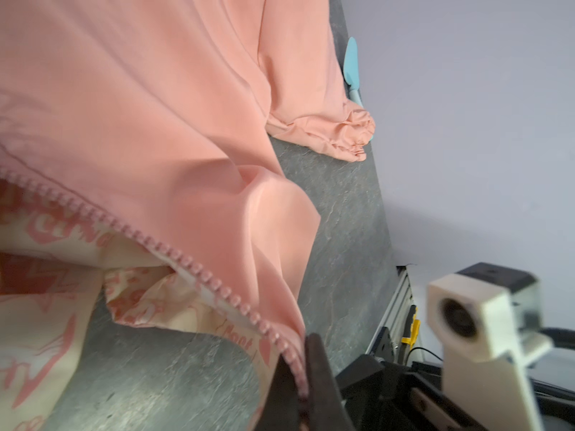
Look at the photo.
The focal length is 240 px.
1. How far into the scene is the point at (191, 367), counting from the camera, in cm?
Close to 19.0 centimeters.
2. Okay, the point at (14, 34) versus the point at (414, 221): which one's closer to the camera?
Should be the point at (14, 34).
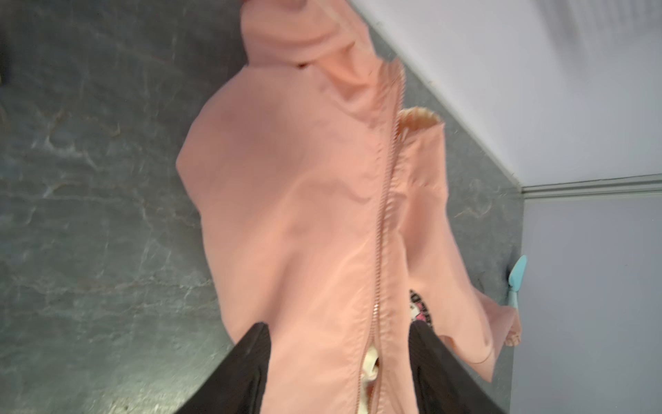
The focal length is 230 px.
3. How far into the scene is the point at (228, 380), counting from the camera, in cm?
Close to 6.2 centimeters.
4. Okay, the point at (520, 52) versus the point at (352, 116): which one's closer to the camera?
Should be the point at (352, 116).
